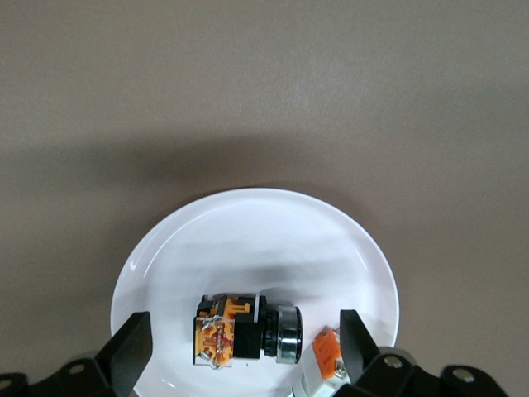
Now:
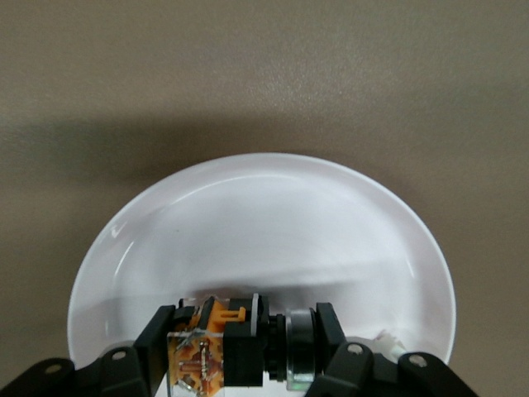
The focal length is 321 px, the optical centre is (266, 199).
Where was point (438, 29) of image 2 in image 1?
[371, 93]
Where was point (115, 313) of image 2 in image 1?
[147, 303]
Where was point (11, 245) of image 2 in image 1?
[72, 255]
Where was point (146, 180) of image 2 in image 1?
[169, 206]
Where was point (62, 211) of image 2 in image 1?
[109, 230]
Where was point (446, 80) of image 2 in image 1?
[380, 128]
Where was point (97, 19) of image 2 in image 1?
[134, 98]
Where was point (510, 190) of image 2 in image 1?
[434, 203]
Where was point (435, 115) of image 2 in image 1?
[374, 152]
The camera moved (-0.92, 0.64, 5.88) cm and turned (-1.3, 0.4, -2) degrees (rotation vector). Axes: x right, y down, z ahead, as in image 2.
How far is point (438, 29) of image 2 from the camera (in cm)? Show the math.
Match in image 1: (371, 93)
Lens distortion: small
Corrected for the turn = (371, 93) rotated by (1.3, -0.4, 2) degrees = (373, 89)
Parallax in x = 373 - 438 = -65 px
Pixels from centre = 373 - 266 = 107 px
Depth = (focal length * move right - pixels from centre * move ahead) / parallax = (321 * (-0.92) - 107 * 5.88) / (-65) = (-295.32 - 629.16) / (-65) = -924.48 / (-65) = 14.2 cm
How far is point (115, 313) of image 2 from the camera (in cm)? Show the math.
Match in image 1: (147, 303)
Lens distortion: small
Corrected for the turn = (147, 303) rotated by (1.3, -0.4, 2) degrees = (142, 291)
Parallax in x = 142 - 115 = 27 px
Pixels from centre = 142 - 266 = -124 px
Depth = (focal length * move right - pixels from centre * move ahead) / parallax = (321 * (-0.92) - (-124) * 5.88) / 27 = (-295.32 - (-729.12)) / 27 = 433.8 / 27 = 16.1 cm
